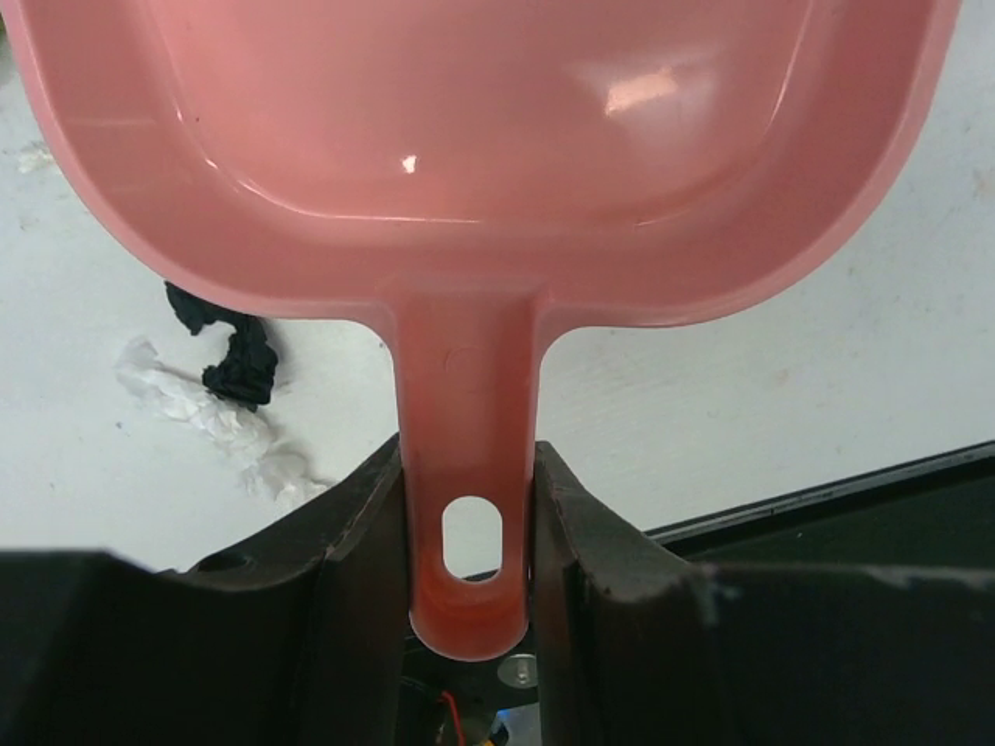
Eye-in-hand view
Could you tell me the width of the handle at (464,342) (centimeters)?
2.4
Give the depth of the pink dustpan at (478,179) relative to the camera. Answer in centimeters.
12.3
